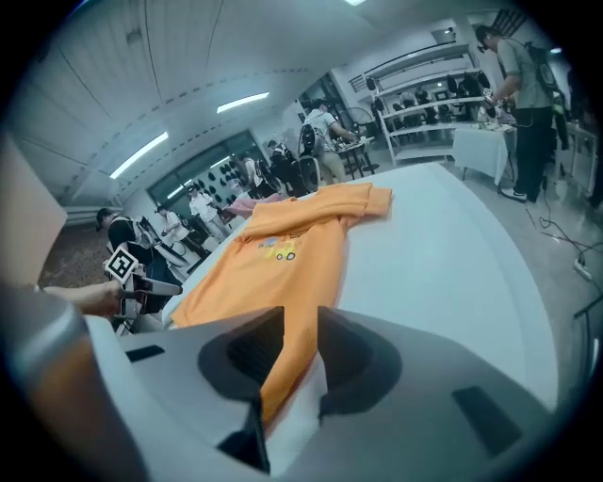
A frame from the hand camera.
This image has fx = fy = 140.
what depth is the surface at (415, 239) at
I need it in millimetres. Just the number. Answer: 144
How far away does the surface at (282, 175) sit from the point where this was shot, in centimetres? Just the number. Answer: 217.0
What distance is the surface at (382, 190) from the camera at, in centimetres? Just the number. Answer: 25.2
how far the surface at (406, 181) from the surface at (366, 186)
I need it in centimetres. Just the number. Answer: 10.0
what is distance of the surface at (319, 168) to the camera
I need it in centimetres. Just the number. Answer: 169.8
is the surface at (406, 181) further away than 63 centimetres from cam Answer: Nope.
